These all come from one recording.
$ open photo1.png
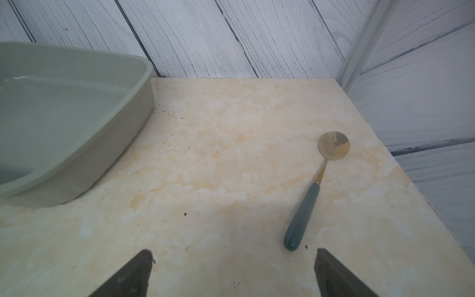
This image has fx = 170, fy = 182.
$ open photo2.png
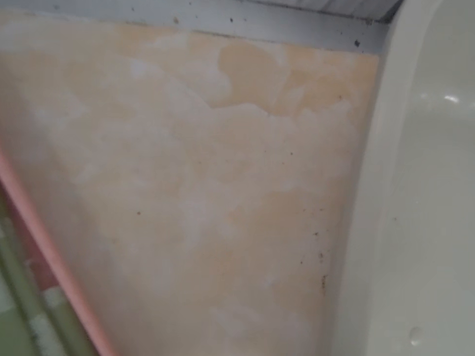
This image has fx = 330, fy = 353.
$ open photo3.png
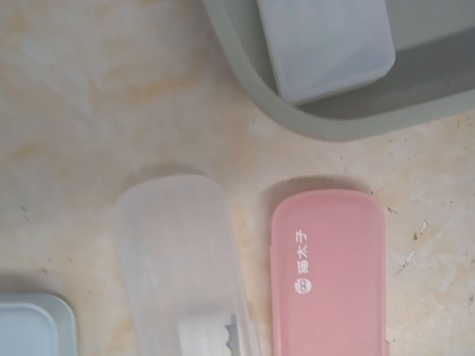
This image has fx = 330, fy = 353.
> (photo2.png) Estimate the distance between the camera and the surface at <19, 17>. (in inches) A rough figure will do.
6 inches
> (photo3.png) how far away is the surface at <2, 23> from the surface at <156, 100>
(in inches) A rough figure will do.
4 inches
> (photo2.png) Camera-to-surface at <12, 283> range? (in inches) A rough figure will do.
4 inches
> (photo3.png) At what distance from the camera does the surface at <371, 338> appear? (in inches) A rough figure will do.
8 inches
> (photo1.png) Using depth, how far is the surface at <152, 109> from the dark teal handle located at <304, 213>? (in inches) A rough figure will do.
11 inches
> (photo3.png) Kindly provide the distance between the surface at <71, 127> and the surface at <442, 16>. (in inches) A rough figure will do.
10 inches
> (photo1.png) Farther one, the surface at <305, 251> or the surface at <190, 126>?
the surface at <190, 126>
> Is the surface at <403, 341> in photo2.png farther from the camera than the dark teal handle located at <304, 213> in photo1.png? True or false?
false
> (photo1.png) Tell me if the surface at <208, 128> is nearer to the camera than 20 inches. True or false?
true
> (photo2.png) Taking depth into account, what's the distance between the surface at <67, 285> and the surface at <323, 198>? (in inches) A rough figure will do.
4 inches
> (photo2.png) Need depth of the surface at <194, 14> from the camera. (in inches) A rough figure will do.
6 inches
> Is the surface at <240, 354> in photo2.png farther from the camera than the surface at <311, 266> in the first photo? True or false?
false
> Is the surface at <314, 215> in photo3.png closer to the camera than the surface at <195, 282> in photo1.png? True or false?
false
